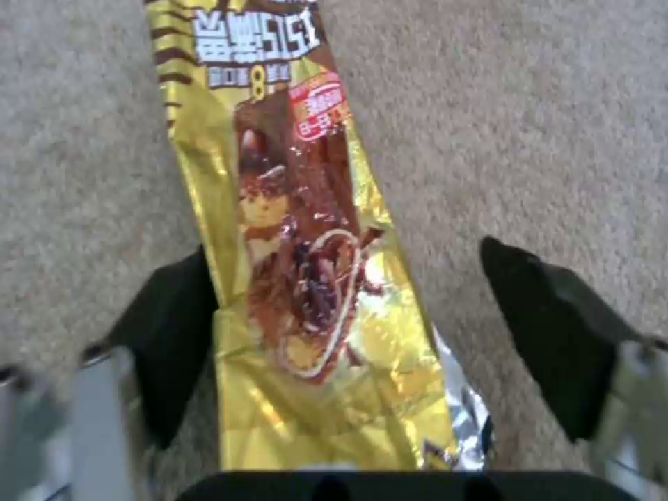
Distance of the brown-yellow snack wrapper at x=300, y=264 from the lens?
The brown-yellow snack wrapper at x=300, y=264 sits about 0.10 metres away.
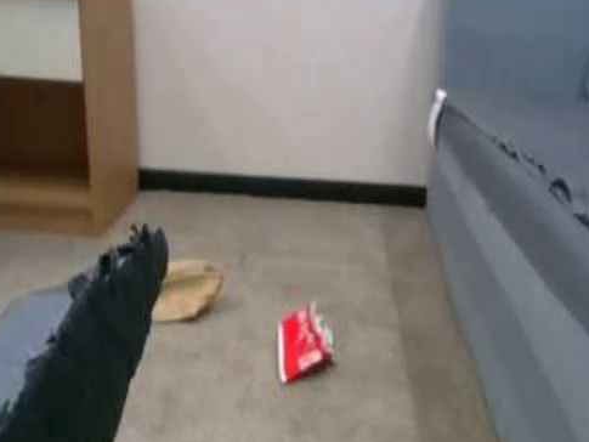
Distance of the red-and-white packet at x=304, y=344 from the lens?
The red-and-white packet at x=304, y=344 sits about 1.01 metres away.
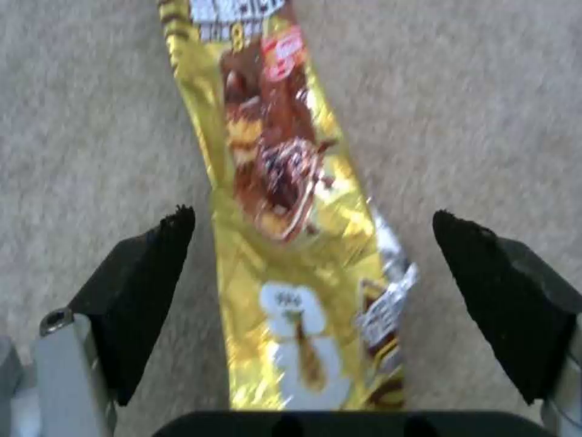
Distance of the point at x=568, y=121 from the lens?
The point at x=568, y=121 sits about 0.16 metres away.
